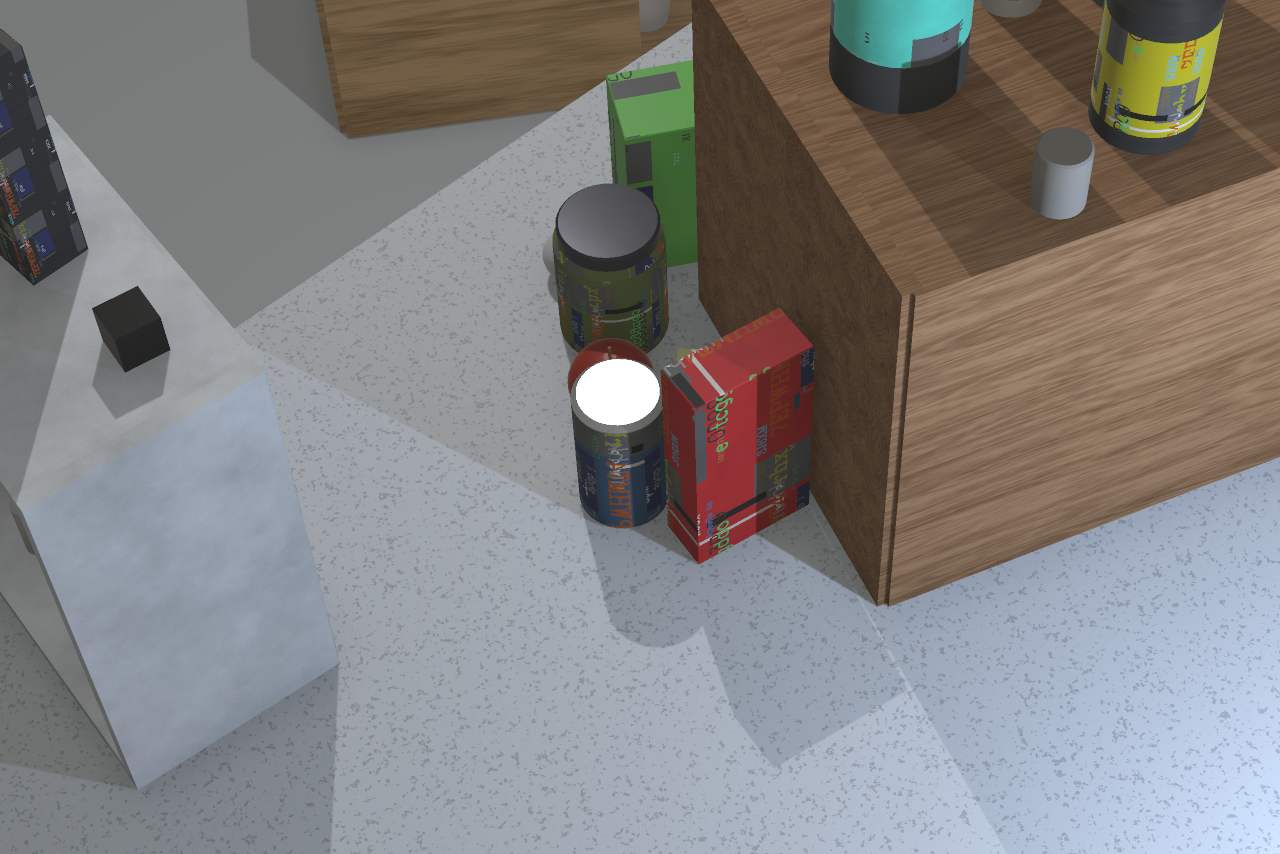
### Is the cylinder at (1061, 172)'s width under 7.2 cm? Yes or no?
yes

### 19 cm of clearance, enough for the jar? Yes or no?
yes

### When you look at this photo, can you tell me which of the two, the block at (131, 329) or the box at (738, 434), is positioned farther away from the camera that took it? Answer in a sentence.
The box is deeper.

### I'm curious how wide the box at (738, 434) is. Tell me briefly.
Around 11 cm across.

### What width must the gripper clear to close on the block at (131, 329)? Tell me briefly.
roughly 4 cm

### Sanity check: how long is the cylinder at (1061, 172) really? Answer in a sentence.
I'd guess 6 cm.

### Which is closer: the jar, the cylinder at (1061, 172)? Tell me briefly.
The cylinder, I think.

